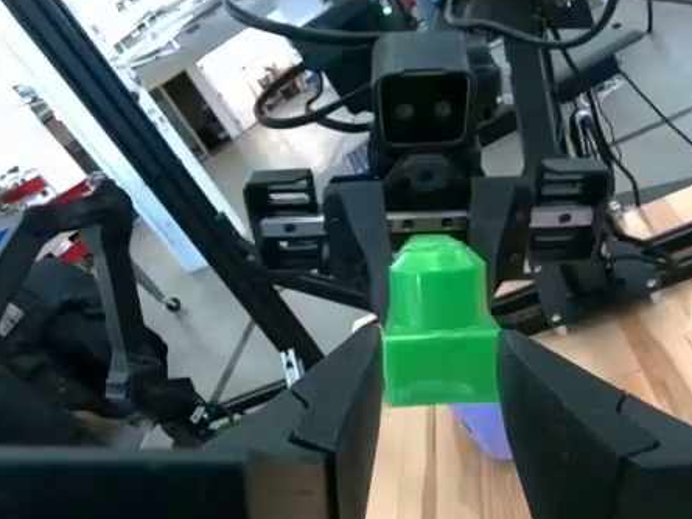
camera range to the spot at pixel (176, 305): 411.0 centimeters
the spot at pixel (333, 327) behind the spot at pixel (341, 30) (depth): 234.4 centimeters
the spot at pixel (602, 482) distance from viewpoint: 6.0 centimeters
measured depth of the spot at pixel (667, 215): 62.2 centimeters
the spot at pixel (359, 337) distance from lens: 9.8 centimeters
